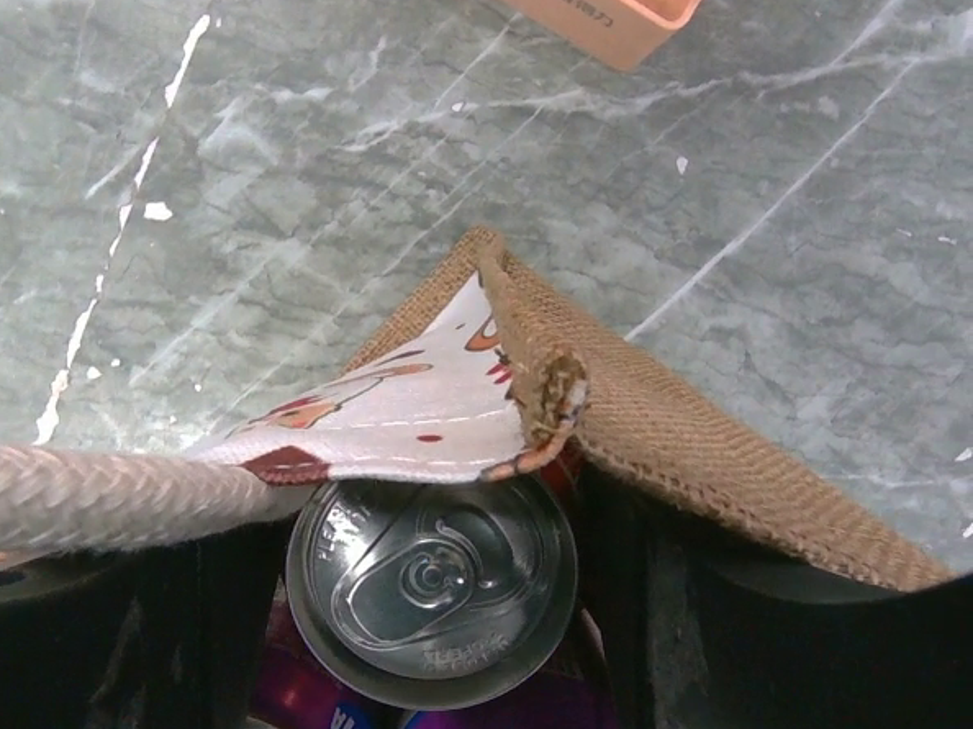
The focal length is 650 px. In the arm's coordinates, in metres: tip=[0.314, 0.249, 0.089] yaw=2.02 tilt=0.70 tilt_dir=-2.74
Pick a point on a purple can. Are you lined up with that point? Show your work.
Purple can: at (559, 715)
Spot straight below the gripper: (447, 456)
Error right in the picture ≈ 0.024 m
Error up in the picture ≈ -0.052 m
Picture right, in the arm's axes = (cos(yaw), sin(yaw)) = (cos(2.02), sin(2.02)) = (-0.434, 0.901)
Picture up, in the arm's axes = (-sin(yaw), cos(yaw)) = (-0.901, -0.434)
Move = error right × picture right + error up × picture up = 0.024 × (-0.434, 0.901) + (-0.052) × (-0.901, -0.434) = (0.036, 0.044) m
Target = tip + move = (0.314, 0.249) + (0.036, 0.044) = (0.350, 0.293) m
Distance to move = √(0.036² + 0.044²) = 0.057 m
Lined up (within 0.02 m)? 0.057 ≥ 0.02, so no
